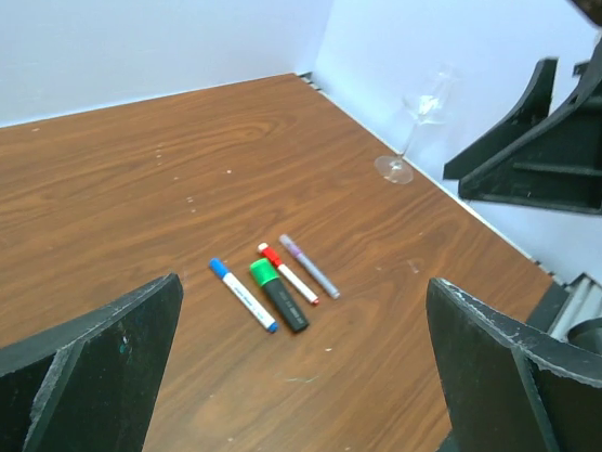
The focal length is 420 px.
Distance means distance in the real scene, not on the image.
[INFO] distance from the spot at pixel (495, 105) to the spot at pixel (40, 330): 76.6 cm.
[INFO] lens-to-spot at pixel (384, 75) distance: 89.6 cm.
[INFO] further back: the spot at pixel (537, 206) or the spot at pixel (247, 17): The spot at pixel (247, 17).
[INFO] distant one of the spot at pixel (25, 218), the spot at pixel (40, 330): The spot at pixel (25, 218).
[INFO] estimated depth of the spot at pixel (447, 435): 47.9 cm.
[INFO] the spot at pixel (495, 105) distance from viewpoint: 74.8 cm.
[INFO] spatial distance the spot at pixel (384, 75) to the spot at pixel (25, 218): 70.8 cm.
